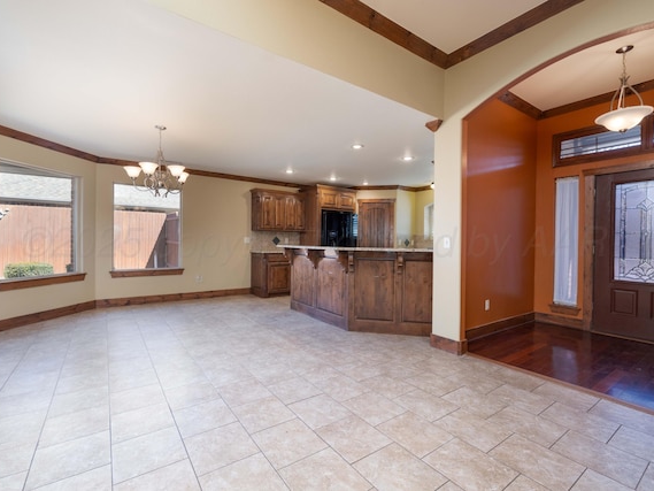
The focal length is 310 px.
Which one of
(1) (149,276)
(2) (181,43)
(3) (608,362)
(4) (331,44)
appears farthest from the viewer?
(1) (149,276)

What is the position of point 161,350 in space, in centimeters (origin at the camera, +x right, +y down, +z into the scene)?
(-180, 113, 329)

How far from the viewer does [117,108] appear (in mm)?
3212

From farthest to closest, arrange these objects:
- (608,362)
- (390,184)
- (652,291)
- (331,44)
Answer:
(390,184), (652,291), (608,362), (331,44)

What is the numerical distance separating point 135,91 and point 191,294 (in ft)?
13.7

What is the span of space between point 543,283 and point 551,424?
121 inches

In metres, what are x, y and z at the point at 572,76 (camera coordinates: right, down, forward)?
(2.70, -1.86, 3.56)

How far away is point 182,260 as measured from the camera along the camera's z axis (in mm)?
5987

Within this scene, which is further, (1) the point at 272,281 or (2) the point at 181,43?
(1) the point at 272,281

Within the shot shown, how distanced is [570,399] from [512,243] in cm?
229

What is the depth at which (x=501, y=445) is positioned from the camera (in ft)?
6.09

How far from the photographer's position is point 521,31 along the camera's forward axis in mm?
2822

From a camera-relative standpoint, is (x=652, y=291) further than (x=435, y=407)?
Yes

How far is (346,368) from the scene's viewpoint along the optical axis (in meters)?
2.92

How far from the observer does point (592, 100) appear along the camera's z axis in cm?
414

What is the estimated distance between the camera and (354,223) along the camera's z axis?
8.11 meters

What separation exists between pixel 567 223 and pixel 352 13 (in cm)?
392

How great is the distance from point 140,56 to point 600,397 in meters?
4.35

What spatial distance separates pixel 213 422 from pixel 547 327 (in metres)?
4.43

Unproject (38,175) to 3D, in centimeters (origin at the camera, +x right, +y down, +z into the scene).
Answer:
(-426, -103, 440)

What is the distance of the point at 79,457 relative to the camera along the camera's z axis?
1.65m

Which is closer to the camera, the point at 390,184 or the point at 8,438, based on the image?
the point at 8,438

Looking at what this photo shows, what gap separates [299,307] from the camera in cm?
519
